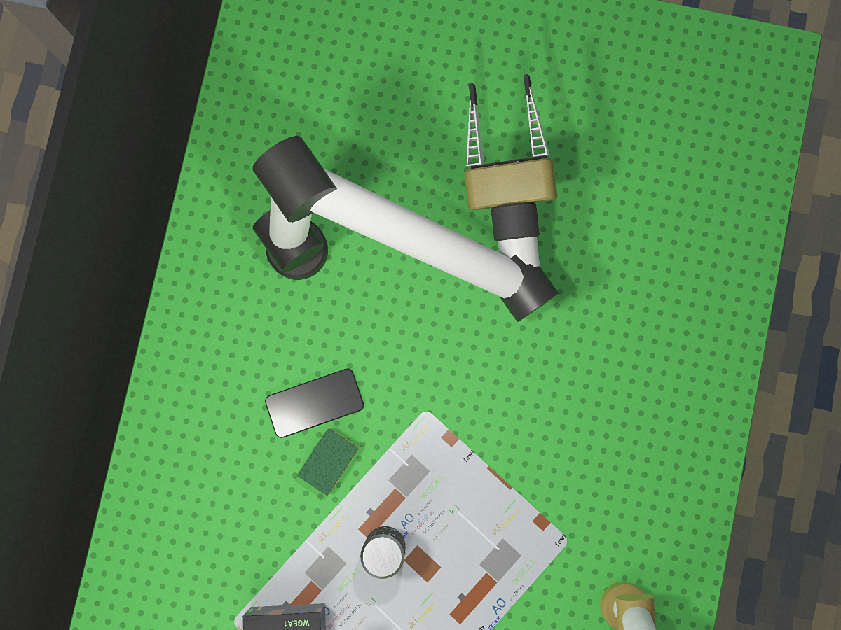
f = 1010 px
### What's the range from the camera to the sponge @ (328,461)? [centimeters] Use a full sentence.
The camera sees the sponge @ (328,461) at a depth of 162 cm.

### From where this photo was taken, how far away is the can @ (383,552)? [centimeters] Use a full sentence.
Judging by eye, the can @ (383,552) is 152 cm from the camera.

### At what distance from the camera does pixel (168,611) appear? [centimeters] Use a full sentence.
The distance from the camera to pixel (168,611) is 163 cm.

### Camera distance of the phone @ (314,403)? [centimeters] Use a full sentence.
In this image, the depth of the phone @ (314,403) is roughly 166 cm.

